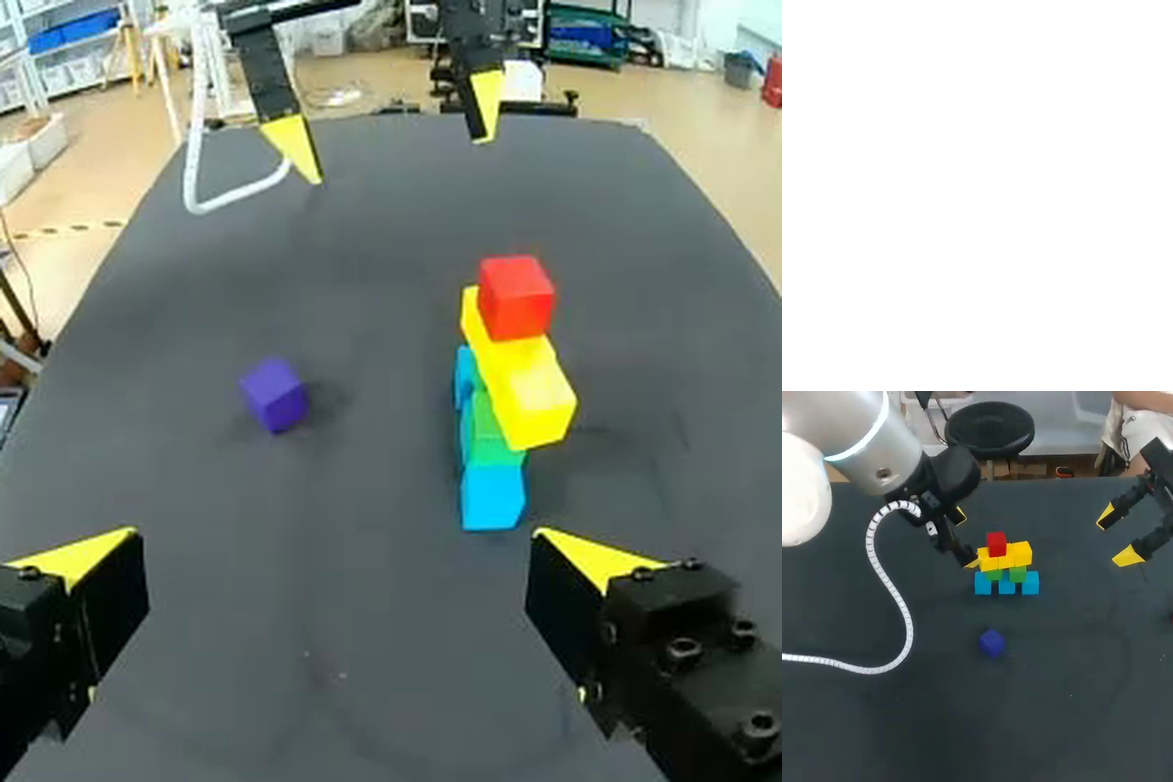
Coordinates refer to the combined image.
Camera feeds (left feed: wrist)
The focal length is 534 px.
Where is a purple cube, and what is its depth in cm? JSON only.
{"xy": [275, 393], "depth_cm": 32.9}
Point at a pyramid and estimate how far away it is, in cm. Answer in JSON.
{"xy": [496, 395], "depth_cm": 25.8}
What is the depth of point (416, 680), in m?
0.228
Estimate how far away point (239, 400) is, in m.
0.364
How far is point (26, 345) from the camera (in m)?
1.460
